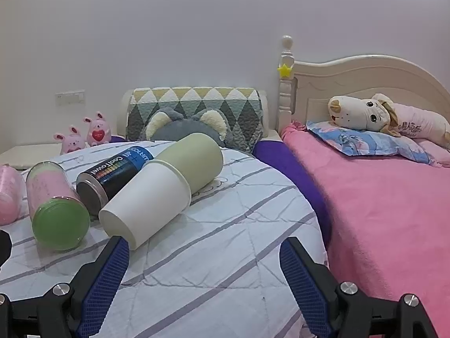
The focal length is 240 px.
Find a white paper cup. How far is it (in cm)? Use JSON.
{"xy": [149, 206], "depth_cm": 23.5}
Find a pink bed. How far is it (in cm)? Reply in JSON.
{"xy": [405, 222], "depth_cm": 48.2}
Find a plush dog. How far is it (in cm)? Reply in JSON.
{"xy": [365, 115], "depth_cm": 97.5}
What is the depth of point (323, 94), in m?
1.168
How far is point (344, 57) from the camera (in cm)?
109.3
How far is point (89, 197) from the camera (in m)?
0.279
